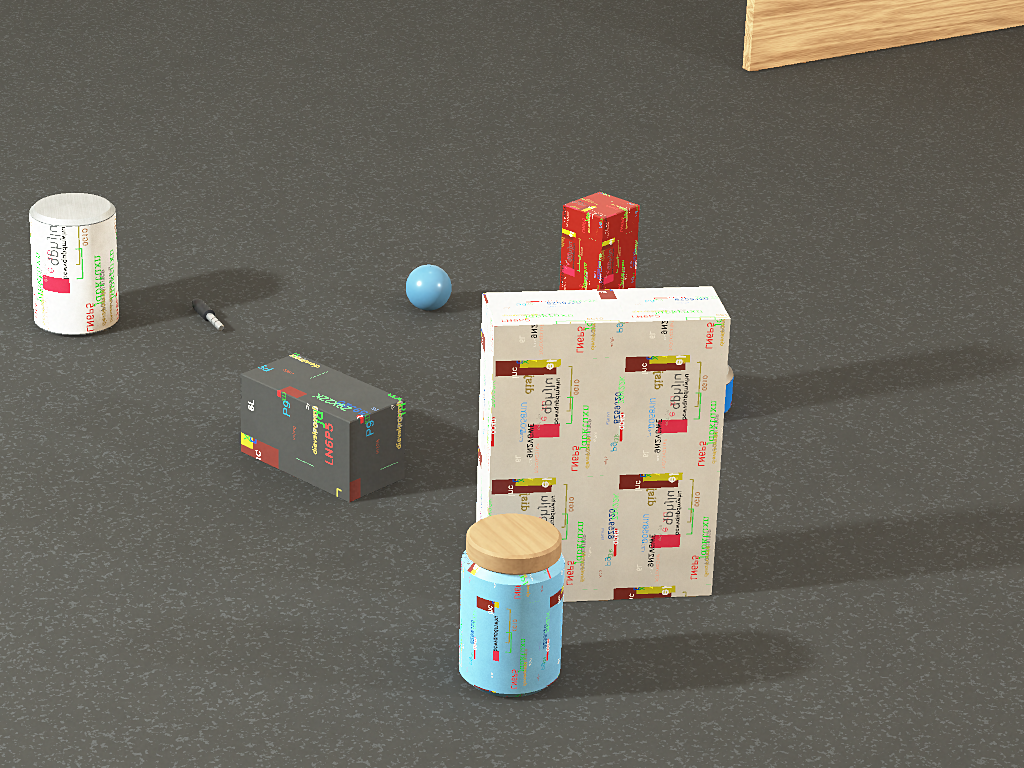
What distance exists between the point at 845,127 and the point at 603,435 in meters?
1.130

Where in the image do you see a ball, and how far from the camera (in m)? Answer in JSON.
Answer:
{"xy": [428, 287], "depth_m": 2.425}

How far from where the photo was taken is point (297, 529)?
2.054 metres

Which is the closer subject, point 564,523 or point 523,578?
point 523,578

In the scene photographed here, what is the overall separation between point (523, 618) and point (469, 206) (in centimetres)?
94.9

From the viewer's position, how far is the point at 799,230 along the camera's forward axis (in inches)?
104.85

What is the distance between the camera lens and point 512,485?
191.6 cm

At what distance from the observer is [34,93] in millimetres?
2975

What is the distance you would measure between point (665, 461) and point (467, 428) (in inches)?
13.13

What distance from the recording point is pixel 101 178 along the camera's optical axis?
273.7 centimetres

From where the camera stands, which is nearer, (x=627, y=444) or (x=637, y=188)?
(x=627, y=444)

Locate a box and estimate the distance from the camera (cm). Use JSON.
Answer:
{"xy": [323, 426], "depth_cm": 209.1}

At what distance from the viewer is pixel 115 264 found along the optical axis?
7.782 ft

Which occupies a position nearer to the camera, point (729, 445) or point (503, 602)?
point (503, 602)

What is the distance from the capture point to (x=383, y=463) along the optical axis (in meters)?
2.112

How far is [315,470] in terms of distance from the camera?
6.933 ft

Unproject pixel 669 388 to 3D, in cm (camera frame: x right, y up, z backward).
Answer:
(11.1, -0.3, -190.3)

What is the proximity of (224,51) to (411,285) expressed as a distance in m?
0.800

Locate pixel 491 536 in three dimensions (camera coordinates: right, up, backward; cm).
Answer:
(-1.4, -10.2, -181.6)
